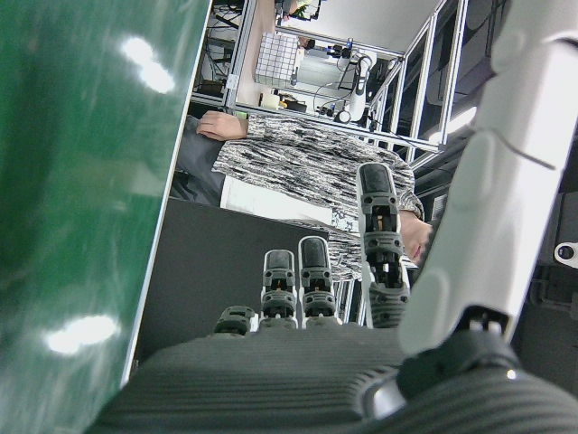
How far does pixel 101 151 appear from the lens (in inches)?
5.18

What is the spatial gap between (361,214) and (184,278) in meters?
0.39

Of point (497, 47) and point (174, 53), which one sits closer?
point (497, 47)

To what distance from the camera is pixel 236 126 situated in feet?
4.74

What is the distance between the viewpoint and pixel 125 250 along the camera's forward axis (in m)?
0.18

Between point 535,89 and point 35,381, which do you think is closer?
point 535,89

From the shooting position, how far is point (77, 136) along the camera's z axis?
0.11m

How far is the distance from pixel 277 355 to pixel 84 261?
0.09 metres

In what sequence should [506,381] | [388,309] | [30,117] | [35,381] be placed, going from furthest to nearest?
[388,309]
[35,381]
[30,117]
[506,381]

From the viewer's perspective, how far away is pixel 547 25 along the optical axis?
7.1cm

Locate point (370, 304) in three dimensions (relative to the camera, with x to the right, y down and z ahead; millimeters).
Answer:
(34, 36, 178)

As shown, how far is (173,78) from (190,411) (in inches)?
6.63

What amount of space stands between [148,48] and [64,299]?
9.2 cm

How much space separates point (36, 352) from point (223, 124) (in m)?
1.38

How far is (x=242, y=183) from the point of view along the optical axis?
1.38 meters

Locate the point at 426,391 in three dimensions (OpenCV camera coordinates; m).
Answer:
(0.022, 0.028, 0.068)

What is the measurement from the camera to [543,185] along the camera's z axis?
0.232ft

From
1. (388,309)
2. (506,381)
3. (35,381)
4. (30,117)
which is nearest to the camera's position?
(506,381)

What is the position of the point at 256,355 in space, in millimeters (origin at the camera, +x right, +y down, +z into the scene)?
(-7, 27, 84)

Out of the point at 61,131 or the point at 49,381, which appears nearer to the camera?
the point at 61,131

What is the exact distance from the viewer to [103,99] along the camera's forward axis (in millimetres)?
124

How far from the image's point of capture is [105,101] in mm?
126
